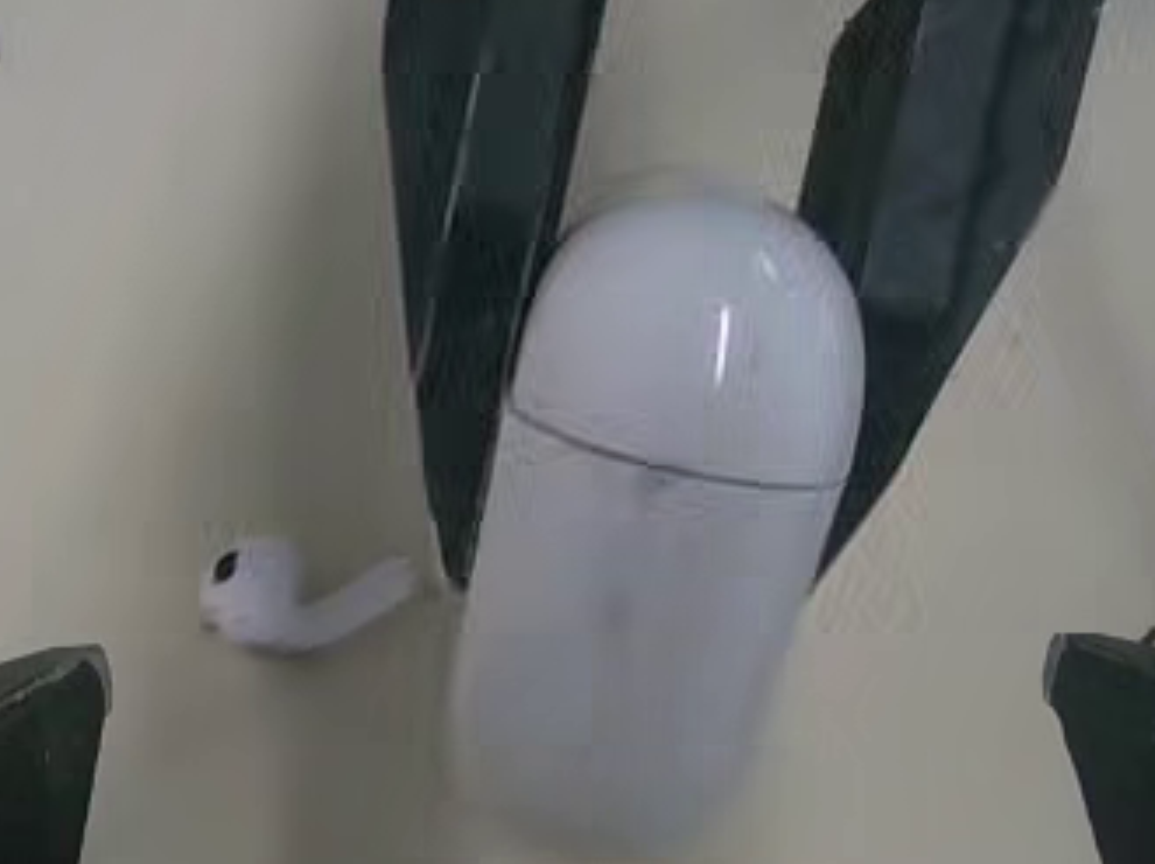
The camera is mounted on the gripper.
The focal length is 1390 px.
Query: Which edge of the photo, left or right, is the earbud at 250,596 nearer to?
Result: Left
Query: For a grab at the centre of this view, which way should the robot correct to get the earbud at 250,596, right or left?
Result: Left
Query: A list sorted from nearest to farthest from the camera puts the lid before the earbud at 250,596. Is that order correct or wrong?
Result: Correct
